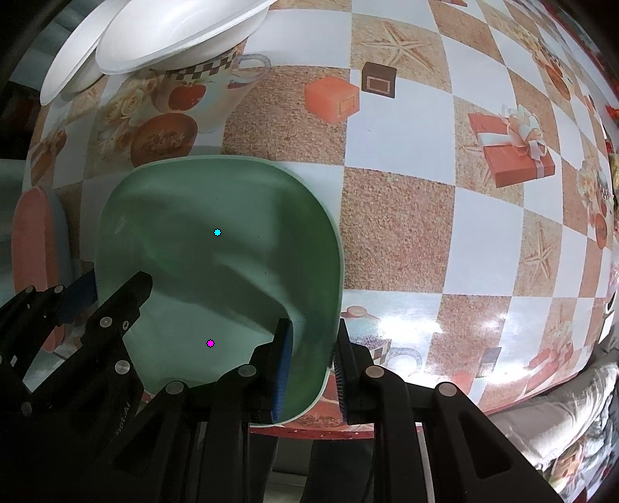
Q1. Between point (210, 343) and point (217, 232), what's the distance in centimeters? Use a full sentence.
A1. Measured in 3D, the distance from point (210, 343) to point (217, 232) is 6.7cm.

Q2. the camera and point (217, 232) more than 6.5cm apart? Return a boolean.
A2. true

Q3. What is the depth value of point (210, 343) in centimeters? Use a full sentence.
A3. The camera sees point (210, 343) at a depth of 12.8cm.

